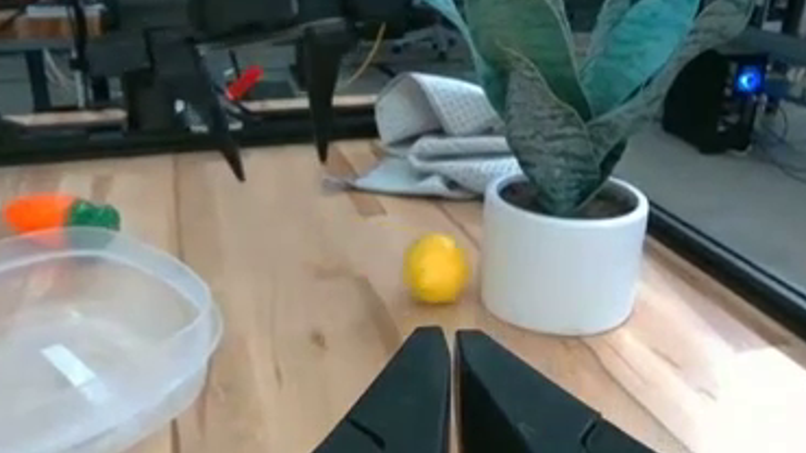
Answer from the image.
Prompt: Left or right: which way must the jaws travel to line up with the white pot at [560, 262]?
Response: right

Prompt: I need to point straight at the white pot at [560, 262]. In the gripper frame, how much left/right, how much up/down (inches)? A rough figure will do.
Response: right 3 inches and down 4 inches

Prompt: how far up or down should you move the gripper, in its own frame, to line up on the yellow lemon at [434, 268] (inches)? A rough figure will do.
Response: down 5 inches

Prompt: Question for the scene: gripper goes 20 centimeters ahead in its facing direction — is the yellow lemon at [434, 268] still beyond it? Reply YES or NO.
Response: YES

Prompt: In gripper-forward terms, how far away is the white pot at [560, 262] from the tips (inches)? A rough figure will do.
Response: 11 inches

